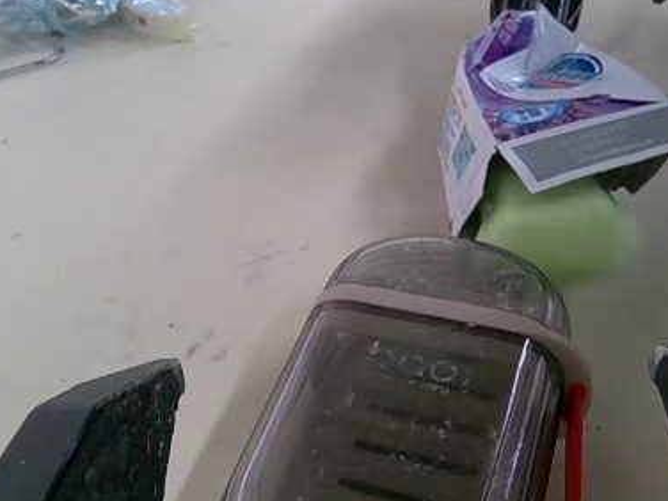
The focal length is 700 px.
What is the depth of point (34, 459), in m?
0.068
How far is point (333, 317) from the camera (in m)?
0.173
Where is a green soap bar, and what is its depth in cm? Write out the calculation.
Pixel: (571, 228)
Edges: (482, 217), (636, 242)
Size in pixels = √((636 - 482)² + (242 - 217)²) = 156 px
True size ≈ 4.7 cm
Distance from the camera = focal length · true size / size in pixels = 700 · 4.7 / 156 = 21.1 cm
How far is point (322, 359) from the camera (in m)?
0.165
